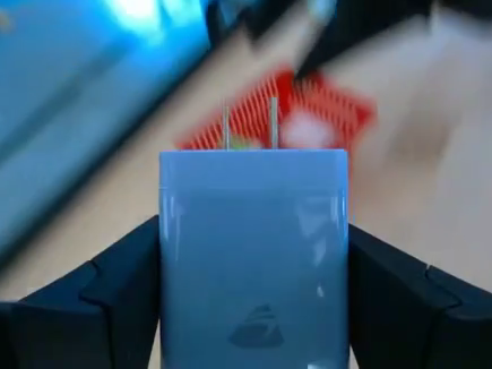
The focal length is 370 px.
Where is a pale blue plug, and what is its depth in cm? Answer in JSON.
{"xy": [253, 256], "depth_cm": 8.6}
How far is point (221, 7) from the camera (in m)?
0.525
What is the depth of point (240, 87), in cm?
44.7
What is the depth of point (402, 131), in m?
0.373
